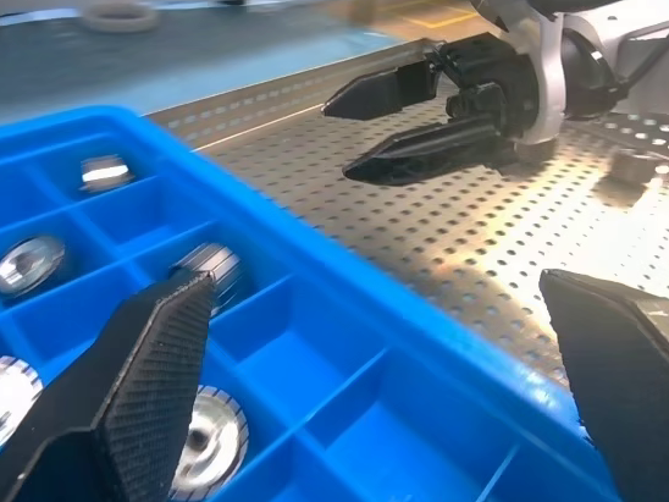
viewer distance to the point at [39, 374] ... 19.5 centimeters
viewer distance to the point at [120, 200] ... 25.5 centimeters
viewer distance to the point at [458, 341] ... 18.3 centimeters
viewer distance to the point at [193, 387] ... 8.7 centimeters
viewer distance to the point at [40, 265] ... 22.0 centimeters
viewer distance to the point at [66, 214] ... 23.6 centimeters
